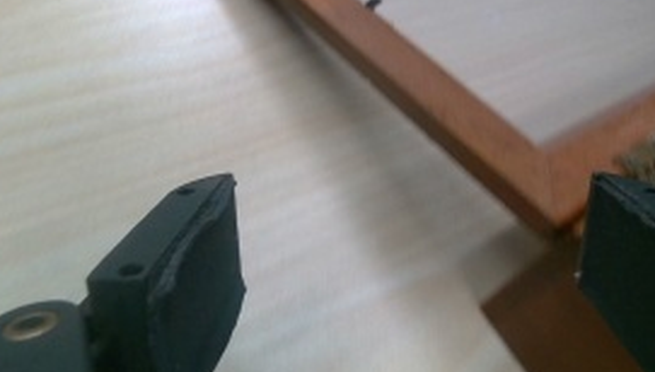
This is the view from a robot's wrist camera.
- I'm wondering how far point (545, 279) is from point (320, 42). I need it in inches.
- 4.9 inches.
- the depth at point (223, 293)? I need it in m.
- 0.086 meters.
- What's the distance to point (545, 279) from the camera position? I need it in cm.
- 12.8 centimeters.
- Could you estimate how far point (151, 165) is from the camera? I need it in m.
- 0.161 meters.
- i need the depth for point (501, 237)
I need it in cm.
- 17.3 centimeters.
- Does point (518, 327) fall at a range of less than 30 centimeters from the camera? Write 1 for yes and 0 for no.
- 1
